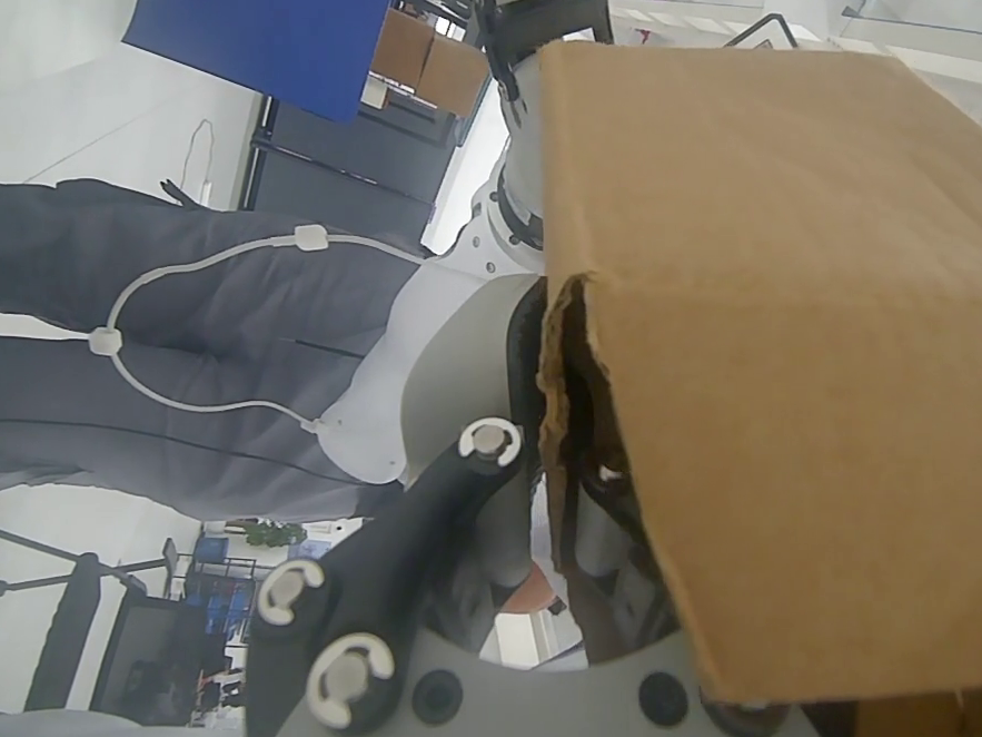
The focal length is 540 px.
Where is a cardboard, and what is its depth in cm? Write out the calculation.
Position in the image: (445, 74)
Edges: (414, 92), (443, 36)
Size in the image = sqrt((443 - 414)^2 + (92 - 36)^2) = 63 px
Real size ≈ 8.1 cm
Distance = focal length * real size / size in the image = 540 * 8.1 / 63 = 69.4 cm
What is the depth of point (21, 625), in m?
1.763
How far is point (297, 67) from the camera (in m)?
0.509
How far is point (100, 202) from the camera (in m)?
0.718
